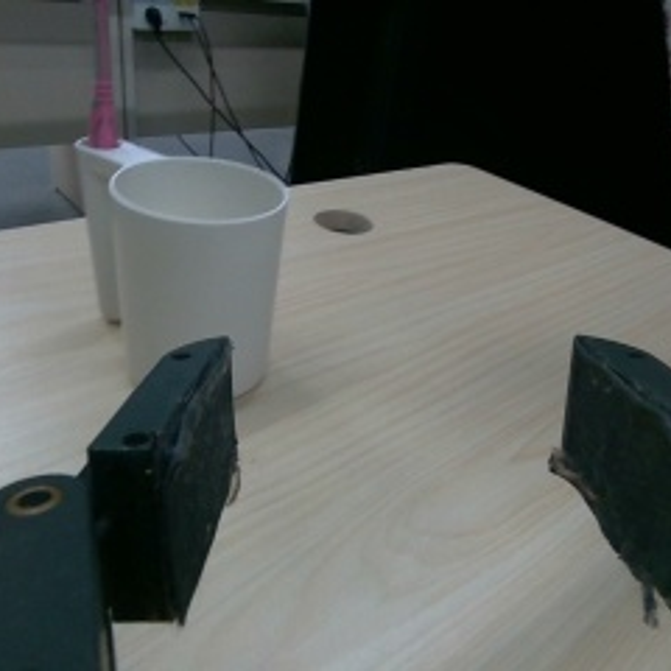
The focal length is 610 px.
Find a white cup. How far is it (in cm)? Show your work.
Location: (219, 272)
Opposite edges: (117, 265), (276, 282)
Apparent size = √((276 - 117)² + (282 - 265)²) = 160 px
Physical size ≈ 6.7 cm
Distance from the camera = focal length × physical size / apparent size = 610 × 6.7 / 160 = 25.5 cm
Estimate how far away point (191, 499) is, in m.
0.079
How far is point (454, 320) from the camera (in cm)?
39.1
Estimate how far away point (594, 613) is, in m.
0.222
